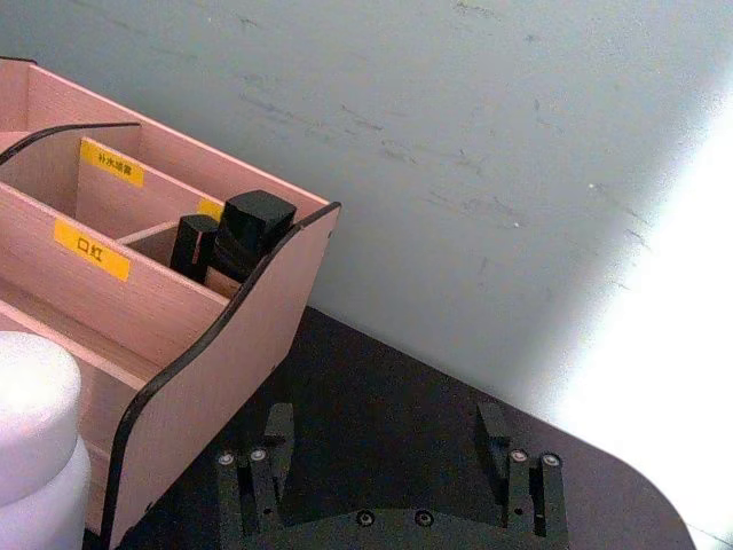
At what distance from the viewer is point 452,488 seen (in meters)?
0.313

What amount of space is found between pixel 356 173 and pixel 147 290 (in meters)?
0.223

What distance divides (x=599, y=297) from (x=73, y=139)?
41.4 centimetres

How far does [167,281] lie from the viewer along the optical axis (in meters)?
0.230

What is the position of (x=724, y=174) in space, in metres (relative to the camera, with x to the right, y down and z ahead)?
(0.265, -0.074, 0.328)

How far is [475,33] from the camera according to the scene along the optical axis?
33.9cm

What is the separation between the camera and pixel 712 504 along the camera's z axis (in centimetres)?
42.4

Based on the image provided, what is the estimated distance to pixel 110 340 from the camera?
258 millimetres

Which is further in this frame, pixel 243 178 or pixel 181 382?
pixel 243 178

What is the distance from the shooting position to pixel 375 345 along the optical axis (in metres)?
0.430

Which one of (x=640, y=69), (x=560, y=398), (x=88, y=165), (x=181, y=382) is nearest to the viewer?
(x=181, y=382)

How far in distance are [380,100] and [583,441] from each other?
14.10 inches

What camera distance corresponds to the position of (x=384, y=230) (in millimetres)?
417

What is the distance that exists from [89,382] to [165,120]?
1.078ft

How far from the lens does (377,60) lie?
0.365 meters

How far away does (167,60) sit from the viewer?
0.415 m

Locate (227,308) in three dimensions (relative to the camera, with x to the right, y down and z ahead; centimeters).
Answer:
(-6.6, 1.6, 21.8)

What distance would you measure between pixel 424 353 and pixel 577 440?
0.528 ft

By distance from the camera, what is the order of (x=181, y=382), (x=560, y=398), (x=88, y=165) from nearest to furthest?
(x=181, y=382), (x=88, y=165), (x=560, y=398)

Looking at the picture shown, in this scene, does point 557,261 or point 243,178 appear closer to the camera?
point 243,178

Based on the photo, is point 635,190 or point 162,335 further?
point 635,190

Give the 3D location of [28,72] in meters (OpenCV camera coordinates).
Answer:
(-0.262, -0.158, 0.349)

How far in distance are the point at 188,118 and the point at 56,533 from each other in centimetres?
39.2
